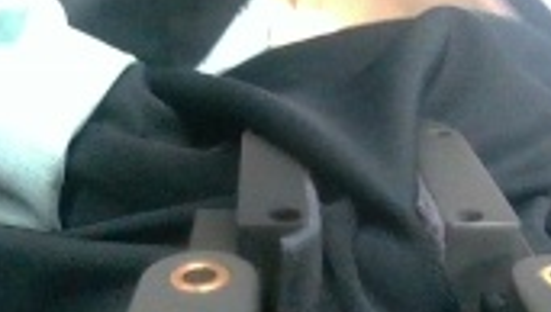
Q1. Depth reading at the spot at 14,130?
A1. That's 5.6in.

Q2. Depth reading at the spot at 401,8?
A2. That's 10.3in.

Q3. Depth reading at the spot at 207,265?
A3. That's 3.2in.

